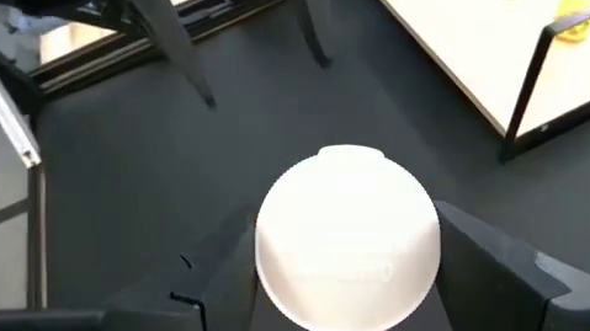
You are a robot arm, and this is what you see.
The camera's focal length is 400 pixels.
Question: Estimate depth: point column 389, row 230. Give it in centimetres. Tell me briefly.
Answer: Maybe 8.8 cm.

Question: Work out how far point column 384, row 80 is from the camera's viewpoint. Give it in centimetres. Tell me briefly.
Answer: I'd estimate 49.6 cm.

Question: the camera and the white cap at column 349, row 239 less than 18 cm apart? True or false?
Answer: true

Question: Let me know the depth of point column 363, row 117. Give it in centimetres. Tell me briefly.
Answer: It's roughly 47.5 cm from the lens.

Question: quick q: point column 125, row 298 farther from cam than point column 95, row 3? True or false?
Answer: false

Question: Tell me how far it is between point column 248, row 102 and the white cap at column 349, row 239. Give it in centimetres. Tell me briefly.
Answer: Best guess: 46.1 cm.

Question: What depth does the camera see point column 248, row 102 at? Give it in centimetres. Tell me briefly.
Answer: Depth: 53.2 cm.

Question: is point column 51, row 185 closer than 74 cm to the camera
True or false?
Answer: true

